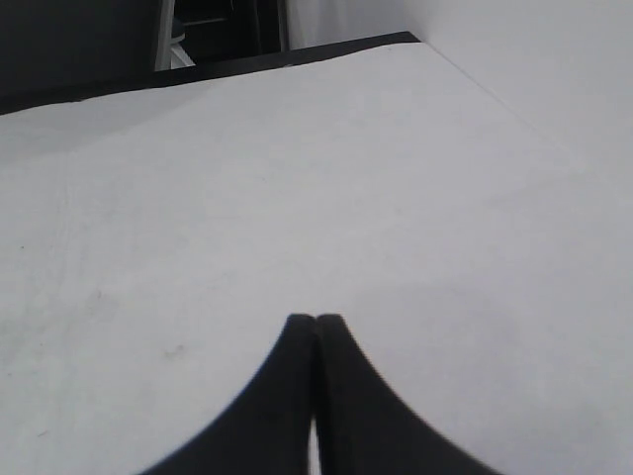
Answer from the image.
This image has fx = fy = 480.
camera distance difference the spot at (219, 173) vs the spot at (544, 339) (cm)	13.2
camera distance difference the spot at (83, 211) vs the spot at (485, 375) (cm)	11.7
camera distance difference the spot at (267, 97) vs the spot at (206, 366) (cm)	23.3
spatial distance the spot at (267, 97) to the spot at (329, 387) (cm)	43.9
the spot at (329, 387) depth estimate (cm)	8.6
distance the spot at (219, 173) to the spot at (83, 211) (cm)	10.5
